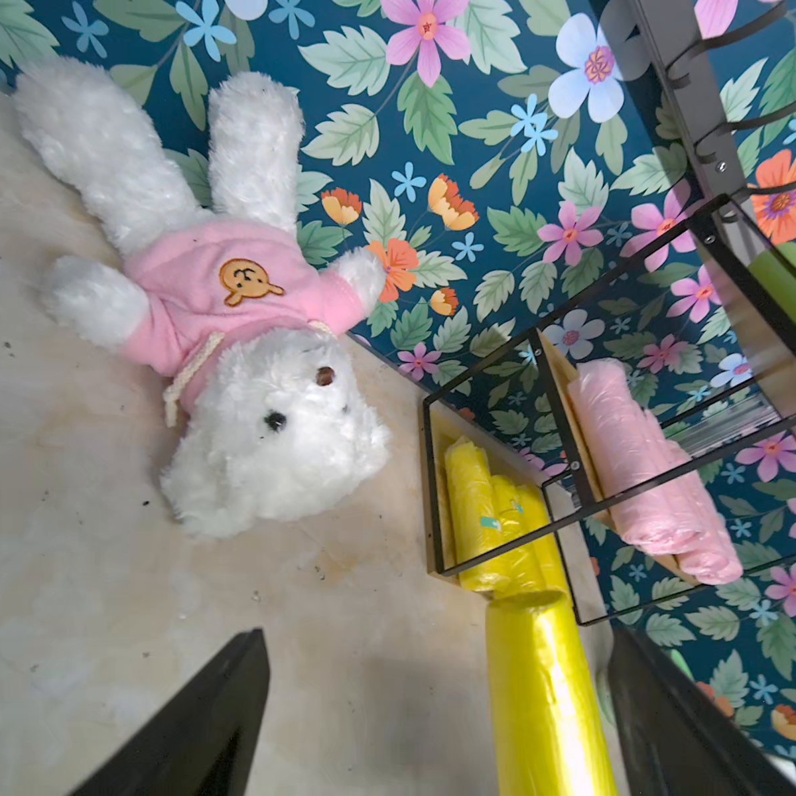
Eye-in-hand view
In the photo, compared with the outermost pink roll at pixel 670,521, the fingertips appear lower.
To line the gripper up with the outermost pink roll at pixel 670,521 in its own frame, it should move 17.5 cm right and 14.8 cm down.
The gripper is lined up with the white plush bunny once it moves 14.5 cm left and 1.0 cm up.
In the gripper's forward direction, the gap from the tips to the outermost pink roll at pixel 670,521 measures 20.9 cm.
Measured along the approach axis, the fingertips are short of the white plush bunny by 21.6 cm.
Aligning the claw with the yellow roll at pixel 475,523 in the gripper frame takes 2.8 cm right and 21.9 cm down.
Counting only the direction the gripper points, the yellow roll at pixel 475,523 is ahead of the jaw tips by 28.8 cm.
